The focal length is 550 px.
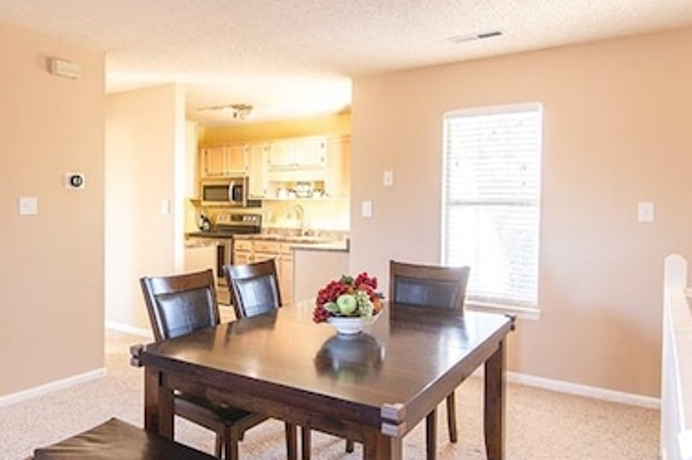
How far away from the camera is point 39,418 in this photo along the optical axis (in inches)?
117

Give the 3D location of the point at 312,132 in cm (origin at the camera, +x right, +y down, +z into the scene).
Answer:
(-44, -119, 676)

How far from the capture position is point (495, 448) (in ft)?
9.04

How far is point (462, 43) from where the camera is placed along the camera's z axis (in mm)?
3729

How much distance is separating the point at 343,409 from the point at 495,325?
3.90ft

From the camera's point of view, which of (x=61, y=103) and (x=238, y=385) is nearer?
(x=238, y=385)

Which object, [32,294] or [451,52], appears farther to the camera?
[451,52]

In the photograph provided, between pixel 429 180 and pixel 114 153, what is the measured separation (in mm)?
2959

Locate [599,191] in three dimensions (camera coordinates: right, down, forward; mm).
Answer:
(1598, -254, 3870)

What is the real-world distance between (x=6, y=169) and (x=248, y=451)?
2.16 metres

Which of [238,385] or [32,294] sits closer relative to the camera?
[238,385]

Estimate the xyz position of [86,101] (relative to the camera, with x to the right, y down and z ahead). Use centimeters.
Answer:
(-180, -89, 358)

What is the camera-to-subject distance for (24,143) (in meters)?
3.17

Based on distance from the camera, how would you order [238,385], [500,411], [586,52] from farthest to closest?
[586,52], [500,411], [238,385]

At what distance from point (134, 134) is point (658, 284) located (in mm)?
4227

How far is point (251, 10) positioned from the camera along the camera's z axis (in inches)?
117

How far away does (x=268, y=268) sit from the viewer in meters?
3.00

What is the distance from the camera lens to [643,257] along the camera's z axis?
378 cm

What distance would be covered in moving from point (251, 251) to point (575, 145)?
12.5 feet

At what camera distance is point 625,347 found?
12.6ft

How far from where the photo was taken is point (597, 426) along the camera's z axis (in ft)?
11.1

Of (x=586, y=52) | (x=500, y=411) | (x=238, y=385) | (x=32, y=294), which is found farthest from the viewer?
(x=586, y=52)

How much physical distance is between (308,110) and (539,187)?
10.1ft
